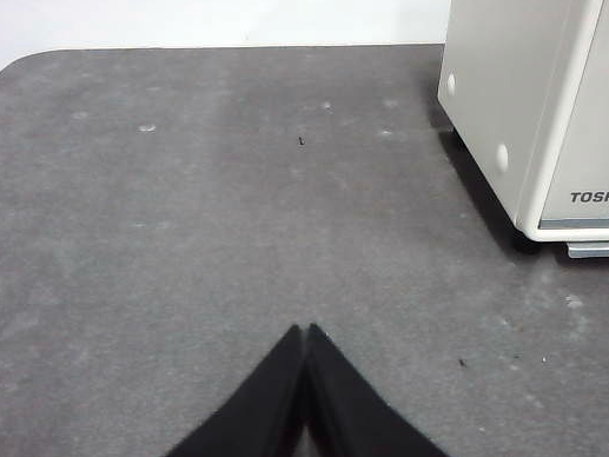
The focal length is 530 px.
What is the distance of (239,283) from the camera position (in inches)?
12.68

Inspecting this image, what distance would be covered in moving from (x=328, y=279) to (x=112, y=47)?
0.56 metres

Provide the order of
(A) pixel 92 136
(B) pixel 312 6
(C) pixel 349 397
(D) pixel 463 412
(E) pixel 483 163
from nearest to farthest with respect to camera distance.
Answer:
(C) pixel 349 397, (D) pixel 463 412, (E) pixel 483 163, (A) pixel 92 136, (B) pixel 312 6

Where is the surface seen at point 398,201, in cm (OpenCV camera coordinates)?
(7.0, -2.0, 39.6)

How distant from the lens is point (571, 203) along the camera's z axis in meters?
0.30

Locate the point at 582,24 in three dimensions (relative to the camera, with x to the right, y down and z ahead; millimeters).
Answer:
(125, -92, 239)

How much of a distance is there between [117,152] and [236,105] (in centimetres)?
14.0

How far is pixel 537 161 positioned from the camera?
0.29 m

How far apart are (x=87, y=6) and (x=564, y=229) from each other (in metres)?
0.64

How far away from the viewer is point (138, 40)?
2.355 feet

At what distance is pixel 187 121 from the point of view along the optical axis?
1.707 ft

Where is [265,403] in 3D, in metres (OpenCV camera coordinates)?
(-0.006, 0.028, 0.088)

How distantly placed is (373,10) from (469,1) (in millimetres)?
337

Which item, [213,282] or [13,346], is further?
[213,282]

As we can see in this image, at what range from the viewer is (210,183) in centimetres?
42.1

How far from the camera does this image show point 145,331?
0.954ft

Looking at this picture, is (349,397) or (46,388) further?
(46,388)

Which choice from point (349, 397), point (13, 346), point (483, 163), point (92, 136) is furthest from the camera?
point (92, 136)

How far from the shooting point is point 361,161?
17.66 inches

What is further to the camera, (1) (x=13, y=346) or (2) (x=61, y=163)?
(2) (x=61, y=163)

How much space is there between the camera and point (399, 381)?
0.26m

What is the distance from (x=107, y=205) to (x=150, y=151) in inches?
3.47

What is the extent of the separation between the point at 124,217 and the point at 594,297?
0.31 metres
